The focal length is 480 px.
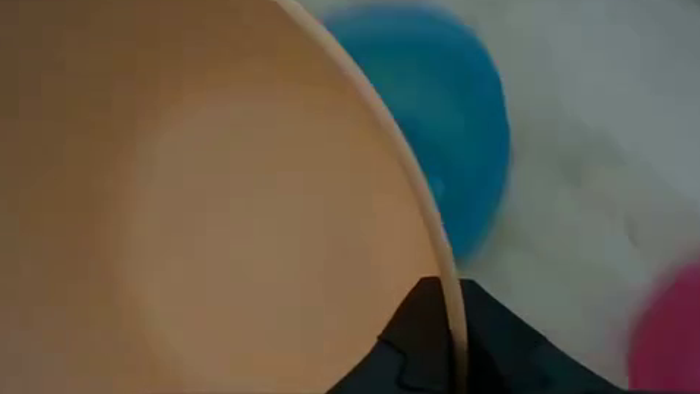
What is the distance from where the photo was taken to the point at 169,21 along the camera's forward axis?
125 mm

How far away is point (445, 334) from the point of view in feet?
0.248

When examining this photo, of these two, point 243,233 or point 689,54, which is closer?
point 243,233

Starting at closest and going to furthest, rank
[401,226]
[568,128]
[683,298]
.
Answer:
1. [401,226]
2. [683,298]
3. [568,128]

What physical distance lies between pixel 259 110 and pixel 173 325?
0.076 meters

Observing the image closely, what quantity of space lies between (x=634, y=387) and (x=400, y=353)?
0.748 feet

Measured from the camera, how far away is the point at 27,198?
14.7 centimetres

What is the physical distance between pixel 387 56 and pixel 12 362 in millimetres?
218

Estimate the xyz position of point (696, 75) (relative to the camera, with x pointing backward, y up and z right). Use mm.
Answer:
(-286, 78, 221)

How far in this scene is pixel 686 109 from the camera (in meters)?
0.280

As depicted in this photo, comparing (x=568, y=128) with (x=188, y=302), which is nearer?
(x=188, y=302)

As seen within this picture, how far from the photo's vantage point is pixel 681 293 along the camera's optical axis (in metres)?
0.228

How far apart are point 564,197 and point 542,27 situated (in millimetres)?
136

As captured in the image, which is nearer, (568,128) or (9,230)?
(9,230)

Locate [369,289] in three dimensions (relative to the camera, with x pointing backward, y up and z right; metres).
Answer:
(-0.129, -0.025, 0.006)

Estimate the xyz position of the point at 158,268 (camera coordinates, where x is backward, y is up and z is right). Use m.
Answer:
(-0.156, -0.023, -0.060)

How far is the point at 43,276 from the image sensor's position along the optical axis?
151 millimetres

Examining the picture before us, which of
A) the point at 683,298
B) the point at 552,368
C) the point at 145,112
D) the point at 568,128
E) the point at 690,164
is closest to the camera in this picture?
the point at 552,368

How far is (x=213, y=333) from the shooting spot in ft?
0.500

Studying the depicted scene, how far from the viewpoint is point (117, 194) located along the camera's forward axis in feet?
0.506

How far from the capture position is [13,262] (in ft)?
0.483

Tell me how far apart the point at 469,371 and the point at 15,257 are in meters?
0.137

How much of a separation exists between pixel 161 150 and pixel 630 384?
0.247 meters
